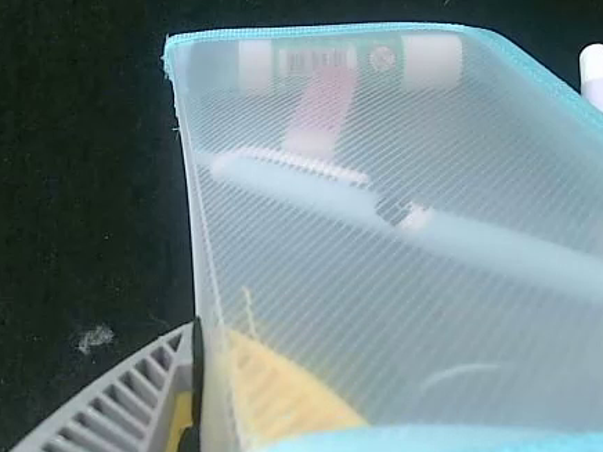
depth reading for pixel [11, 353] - 223 millimeters
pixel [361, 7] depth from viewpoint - 250 millimeters
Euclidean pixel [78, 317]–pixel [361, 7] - 160 millimeters
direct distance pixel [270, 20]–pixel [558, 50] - 111 millimeters
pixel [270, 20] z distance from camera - 246 millimeters
